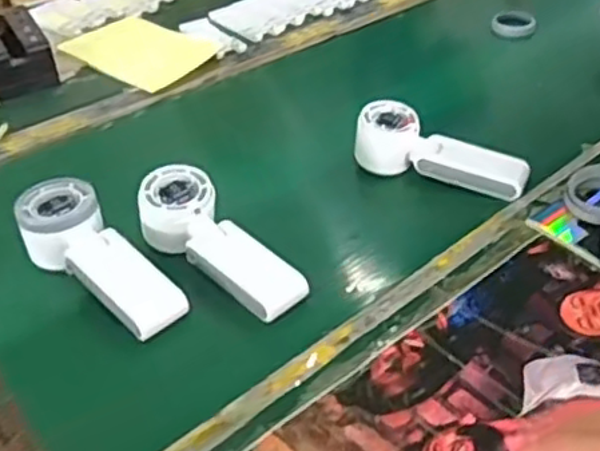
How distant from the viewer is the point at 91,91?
0.873m

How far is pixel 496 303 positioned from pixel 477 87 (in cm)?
136.2

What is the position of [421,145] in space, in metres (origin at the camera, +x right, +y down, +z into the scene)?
(0.115, -0.076, 0.707)

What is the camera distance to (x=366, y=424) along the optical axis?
0.493 metres

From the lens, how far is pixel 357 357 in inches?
21.31

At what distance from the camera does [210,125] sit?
127.5cm

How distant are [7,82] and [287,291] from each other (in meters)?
0.460

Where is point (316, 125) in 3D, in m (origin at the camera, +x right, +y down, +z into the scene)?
(0.040, -0.230, 1.746)

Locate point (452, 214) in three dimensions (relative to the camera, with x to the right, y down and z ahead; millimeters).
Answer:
(147, -10, 721)

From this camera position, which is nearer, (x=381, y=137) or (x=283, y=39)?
(x=381, y=137)

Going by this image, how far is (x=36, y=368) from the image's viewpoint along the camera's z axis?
583 millimetres

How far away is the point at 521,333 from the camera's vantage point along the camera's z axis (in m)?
0.535

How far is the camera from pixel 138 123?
115.8 centimetres

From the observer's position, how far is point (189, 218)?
63.8 cm

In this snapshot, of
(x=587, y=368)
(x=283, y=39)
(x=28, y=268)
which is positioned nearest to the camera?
(x=587, y=368)

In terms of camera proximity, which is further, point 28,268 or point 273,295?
point 28,268

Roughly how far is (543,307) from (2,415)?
0.375 m

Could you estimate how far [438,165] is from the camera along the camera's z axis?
2.241 feet

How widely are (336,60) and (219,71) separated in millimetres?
844

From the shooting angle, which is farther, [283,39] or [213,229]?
[283,39]

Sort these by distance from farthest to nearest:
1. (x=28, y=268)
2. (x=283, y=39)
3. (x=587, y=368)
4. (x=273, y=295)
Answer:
(x=283, y=39), (x=28, y=268), (x=273, y=295), (x=587, y=368)

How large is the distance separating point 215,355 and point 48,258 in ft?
0.535

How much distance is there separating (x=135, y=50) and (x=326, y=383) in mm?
554
